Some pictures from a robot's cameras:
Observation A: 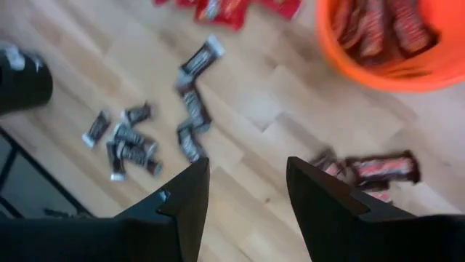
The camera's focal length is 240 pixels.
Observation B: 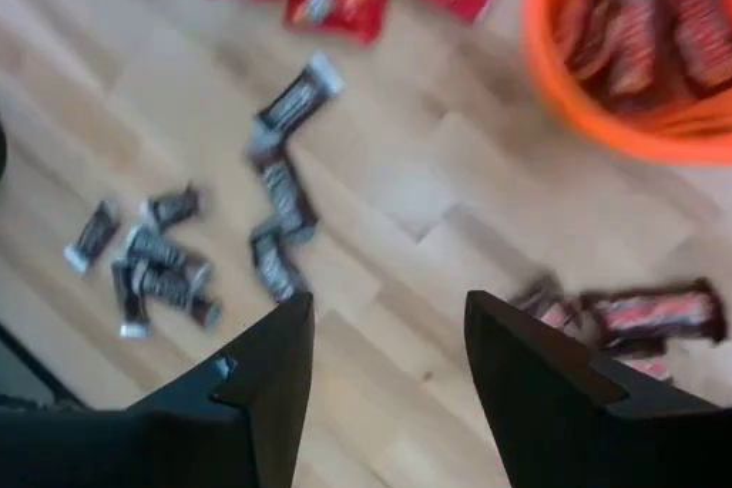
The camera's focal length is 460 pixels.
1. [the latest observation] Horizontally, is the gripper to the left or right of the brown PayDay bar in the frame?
right
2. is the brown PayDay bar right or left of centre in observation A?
left
